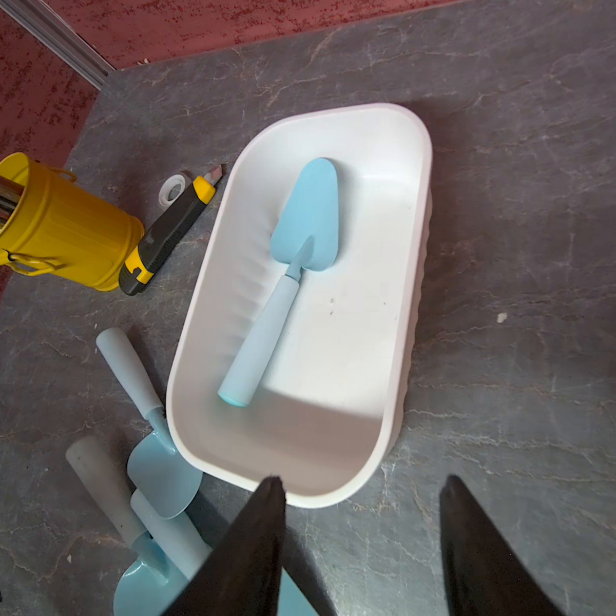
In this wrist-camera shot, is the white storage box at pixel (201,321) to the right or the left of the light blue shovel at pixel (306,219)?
Left.
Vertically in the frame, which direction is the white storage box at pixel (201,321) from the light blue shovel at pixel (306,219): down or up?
Down.
